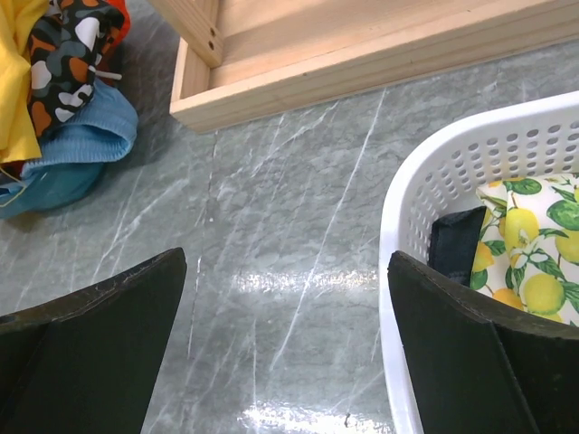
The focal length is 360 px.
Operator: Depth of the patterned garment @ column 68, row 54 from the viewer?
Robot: 37.2 cm
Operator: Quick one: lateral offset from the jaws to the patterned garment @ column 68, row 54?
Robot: 23.9 cm to the left
